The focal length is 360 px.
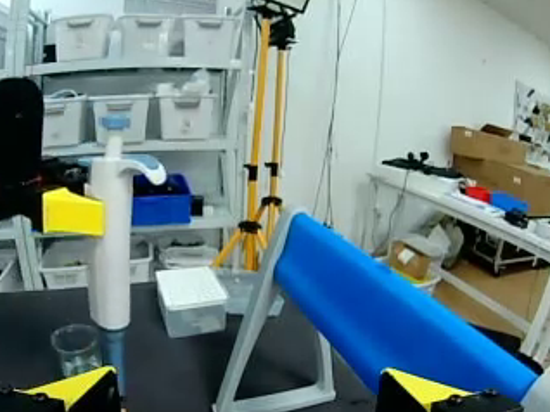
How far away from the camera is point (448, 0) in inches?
108.37

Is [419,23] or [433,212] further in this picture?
[433,212]

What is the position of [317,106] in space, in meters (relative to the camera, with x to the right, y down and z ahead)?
(0.307, -0.716, 2.548)

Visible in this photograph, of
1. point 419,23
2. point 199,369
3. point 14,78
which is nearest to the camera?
point 14,78

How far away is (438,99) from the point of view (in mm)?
2958

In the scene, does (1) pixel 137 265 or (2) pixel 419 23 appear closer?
(1) pixel 137 265

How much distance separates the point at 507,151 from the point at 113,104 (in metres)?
3.31

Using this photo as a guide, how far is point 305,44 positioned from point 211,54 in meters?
0.95

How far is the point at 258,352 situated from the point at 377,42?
106.85 inches

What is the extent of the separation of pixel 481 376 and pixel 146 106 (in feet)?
5.54

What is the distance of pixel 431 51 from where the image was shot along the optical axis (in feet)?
9.23

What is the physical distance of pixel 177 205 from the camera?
177.6 centimetres

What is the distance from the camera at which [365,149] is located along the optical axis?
9.205 feet

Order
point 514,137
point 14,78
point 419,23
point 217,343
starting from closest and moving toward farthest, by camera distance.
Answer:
1. point 14,78
2. point 217,343
3. point 419,23
4. point 514,137

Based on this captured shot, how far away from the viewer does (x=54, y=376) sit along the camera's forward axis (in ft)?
1.37

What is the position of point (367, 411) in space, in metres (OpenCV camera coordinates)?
(0.129, 0.270, 0.422)

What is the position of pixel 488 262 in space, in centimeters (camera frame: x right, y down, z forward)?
(190.5, 44.6, 281.8)

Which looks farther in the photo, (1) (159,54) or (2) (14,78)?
(1) (159,54)

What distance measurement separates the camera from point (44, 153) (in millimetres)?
1500

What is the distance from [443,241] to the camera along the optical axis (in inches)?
104.23

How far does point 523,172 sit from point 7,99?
10.507 feet

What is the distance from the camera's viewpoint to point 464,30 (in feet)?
9.48

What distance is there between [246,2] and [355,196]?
5.731 feet
